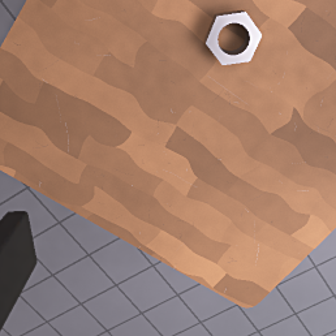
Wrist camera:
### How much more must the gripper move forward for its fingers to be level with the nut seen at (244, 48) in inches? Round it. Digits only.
6

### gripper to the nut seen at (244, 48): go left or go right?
right

